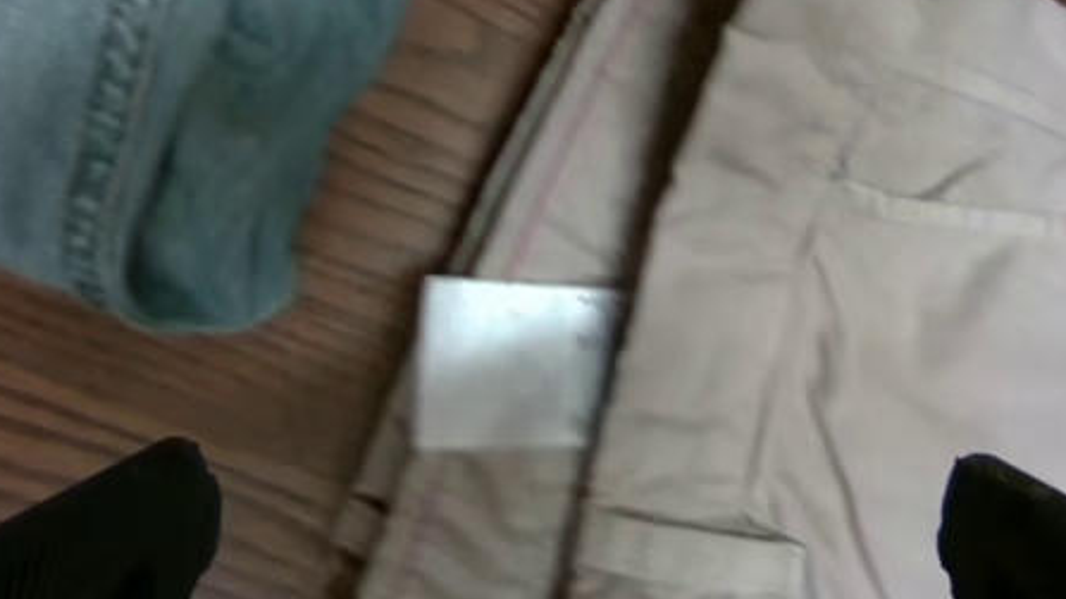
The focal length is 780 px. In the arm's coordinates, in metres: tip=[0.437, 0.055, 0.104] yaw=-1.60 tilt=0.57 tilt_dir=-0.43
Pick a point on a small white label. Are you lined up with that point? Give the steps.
Small white label: pixel (516, 340)
Spot straight below the gripper: (474, 364)
Gap right in the image ~ 0.011 m
Gap up in the image ~ 0.006 m
Image right, in the arm's axes = (cos(yaw), sin(yaw)) = (cos(-1.60), sin(-1.60)) = (-0.029, -1.000)
Image up, in the arm's axes = (-sin(yaw), cos(yaw)) = (1.000, -0.029)
Move = gap right * image right + gap up * image up = 0.011 * (-0.029, -1.000) + 0.006 * (1.000, -0.029) = (0.006, -0.011) m
Goal = tip + move = (0.437, 0.055) + (0.006, -0.011) = (0.443, 0.044) m
Length of the move = sqrt(0.006**2 + (-0.011)**2) = 0.013 m
Lined up (within 0.02 m)? 0.013 < 0.02, so yes
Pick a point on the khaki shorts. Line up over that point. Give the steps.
Khaki shorts: pixel (983, 246)
Spot straight below the gripper: (474, 364)
Gap right in the image ~ 0.159 m
Gap up in the image ~ 0.033 m
Image right, in the arm's axes = (cos(yaw), sin(yaw)) = (cos(-1.60), sin(-1.60)) = (-0.029, -1.000)
Image up, in the arm's axes = (-sin(yaw), cos(yaw)) = (1.000, -0.029)
Move = gap right * image right + gap up * image up = 0.159 * (-0.029, -1.000) + 0.033 * (1.000, -0.029) = (0.028, -0.160) m
Goal = tip + move = (0.437, 0.055) + (0.028, -0.160) = (0.465, -0.105) m
Length of the move = sqrt(0.028**2 + (-0.160)**2) = 0.162 m
Lined up before moving (within 0.02 m)? 0.162 >= 0.02, so no
